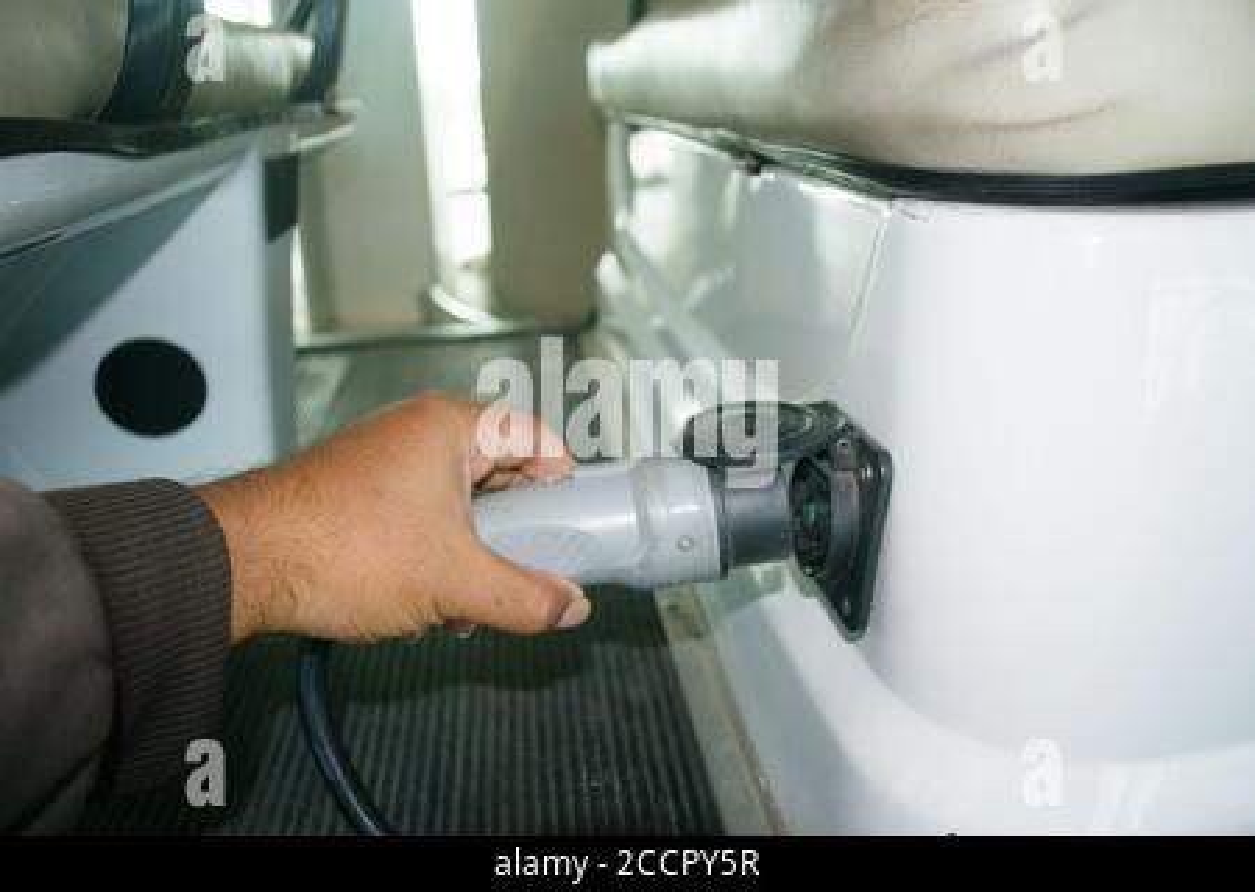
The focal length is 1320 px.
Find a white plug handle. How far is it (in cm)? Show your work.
Location: (612, 525)
Edge pixels: (475, 522), (718, 525)
Size in pixels = √((718 − 475)² + (525 − 522)²) = 243 px
Actual size ≈ 9.2 cm
Distance from the camera = focal length × actual size ÷ size in pixels = 1320 × 9.2 ÷ 243 = 50.0 cm
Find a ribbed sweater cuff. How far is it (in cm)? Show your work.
Location: (157, 617)
Edge pixels: (143, 483), (171, 773)
Size in pixels = √((171 − 143)² + (773 − 483)²) = 291 px
Actual size ≈ 9.8 cm
Distance from the camera = focal length × actual size ÷ size in pixels = 1320 × 9.8 ÷ 291 = 44.5 cm
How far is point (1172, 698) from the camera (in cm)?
47.0
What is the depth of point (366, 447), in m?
0.477
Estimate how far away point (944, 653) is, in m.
0.476
